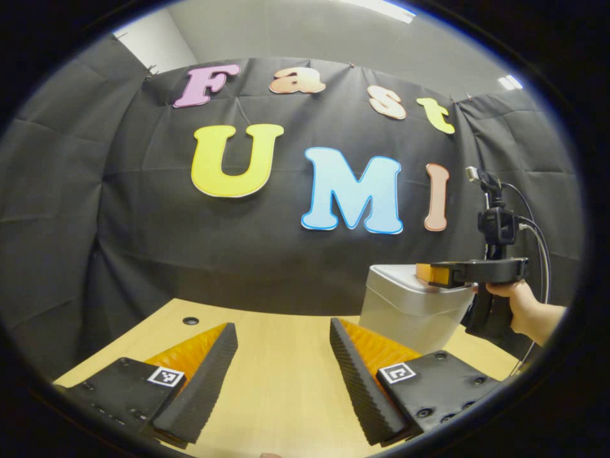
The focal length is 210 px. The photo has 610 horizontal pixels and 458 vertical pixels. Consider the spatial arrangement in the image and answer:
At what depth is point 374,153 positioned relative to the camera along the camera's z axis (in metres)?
0.786

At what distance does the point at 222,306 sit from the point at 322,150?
2.675 feet

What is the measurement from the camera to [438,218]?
832mm

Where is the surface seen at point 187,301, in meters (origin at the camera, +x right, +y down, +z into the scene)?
(-0.493, 0.354, 0.707)

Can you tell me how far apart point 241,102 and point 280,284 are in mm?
899

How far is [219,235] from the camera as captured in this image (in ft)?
2.315

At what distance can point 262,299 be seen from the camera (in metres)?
0.738

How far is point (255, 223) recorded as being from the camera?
724 millimetres

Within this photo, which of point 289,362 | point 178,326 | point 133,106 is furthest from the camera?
point 133,106

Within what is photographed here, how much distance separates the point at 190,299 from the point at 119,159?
0.840 m

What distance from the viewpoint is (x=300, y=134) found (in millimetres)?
742

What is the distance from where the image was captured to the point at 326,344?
21.67 inches

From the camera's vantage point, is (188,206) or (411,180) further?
(411,180)

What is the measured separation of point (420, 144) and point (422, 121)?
0.199 metres

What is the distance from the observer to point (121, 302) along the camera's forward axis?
625 mm

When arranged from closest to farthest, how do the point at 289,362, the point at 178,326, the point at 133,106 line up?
the point at 289,362
the point at 178,326
the point at 133,106

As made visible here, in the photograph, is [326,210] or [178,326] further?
[326,210]

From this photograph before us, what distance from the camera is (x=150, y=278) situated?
663mm

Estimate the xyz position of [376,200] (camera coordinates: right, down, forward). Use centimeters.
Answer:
(28.7, -12.8, 77.1)

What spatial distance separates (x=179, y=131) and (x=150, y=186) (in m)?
0.299

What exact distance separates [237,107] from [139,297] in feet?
3.528

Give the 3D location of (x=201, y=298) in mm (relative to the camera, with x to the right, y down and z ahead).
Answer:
(-412, 320, 703)
